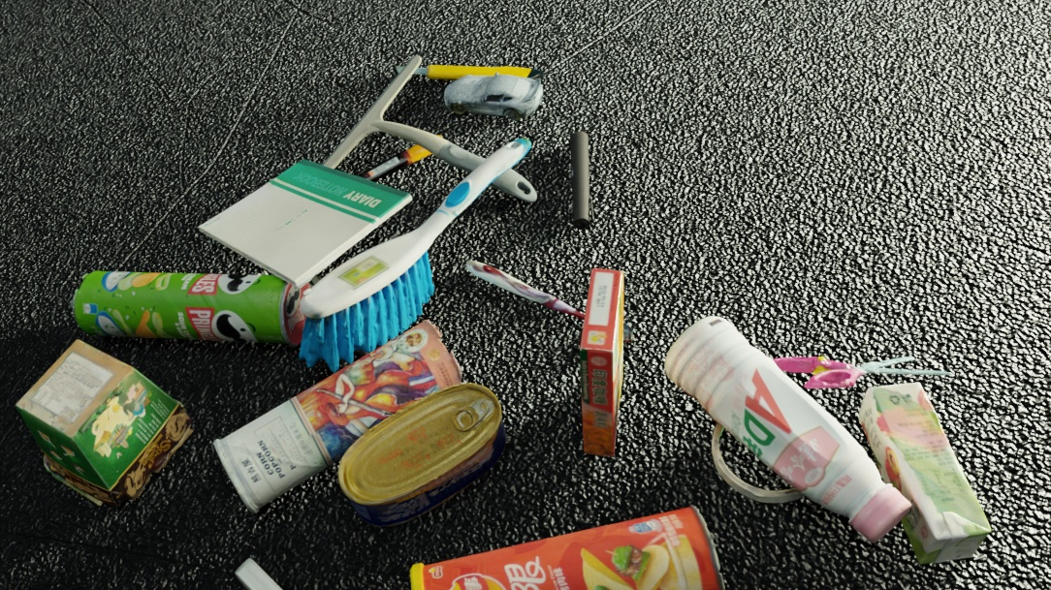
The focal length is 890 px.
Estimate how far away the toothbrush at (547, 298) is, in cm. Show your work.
Edge pixels: (466, 262), (632, 334)
Real span across the view: about 17.4 cm
Span in the image = sqrt((632 - 466)^2 + (334 - 262)^2) = 181 px
Distance from the camera = focal length * real span / span in the image = 890 * 17.4 / 181 = 85.6 cm
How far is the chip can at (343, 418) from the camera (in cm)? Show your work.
Edge pixels: (230, 481), (451, 353)
Real span across the view: about 22.4 cm
Span in the image = sqrt((451 - 230)^2 + (481 - 353)^2) = 255 px
Distance from the camera = focal length * real span / span in the image = 890 * 22.4 / 255 = 78.2 cm
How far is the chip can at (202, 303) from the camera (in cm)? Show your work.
Edge pixels: (72, 302), (302, 312)
Real span across the view: about 23.3 cm
Span in the image = sqrt((302 - 72)^2 + (312 - 302)^2) = 230 px
Distance from the camera = focal length * real span / span in the image = 890 * 23.3 / 230 = 90.2 cm
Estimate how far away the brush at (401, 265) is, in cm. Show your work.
Edge pixels: (304, 314), (531, 147)
Real span across the view: about 27.6 cm
Span in the image = sqrt((531 - 304)^2 + (314 - 147)^2) = 282 px
Distance from the camera = focal length * real span / span in the image = 890 * 27.6 / 282 = 87.1 cm
